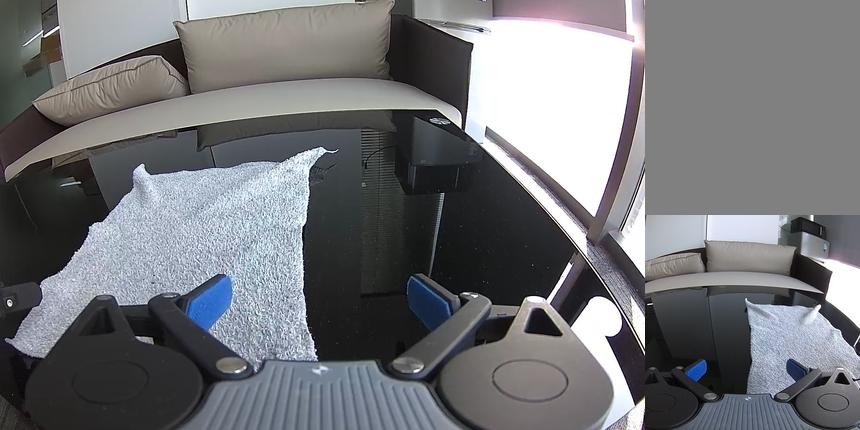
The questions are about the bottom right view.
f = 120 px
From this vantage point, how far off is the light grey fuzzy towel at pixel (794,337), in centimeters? 25.4 cm
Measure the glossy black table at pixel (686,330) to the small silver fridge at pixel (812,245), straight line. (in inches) 66.5 in
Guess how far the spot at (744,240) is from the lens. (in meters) 1.297 m
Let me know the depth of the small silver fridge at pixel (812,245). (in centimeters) 122.9 cm
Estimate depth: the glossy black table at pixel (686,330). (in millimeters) 264 mm
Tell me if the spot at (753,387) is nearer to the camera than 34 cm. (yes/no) Yes
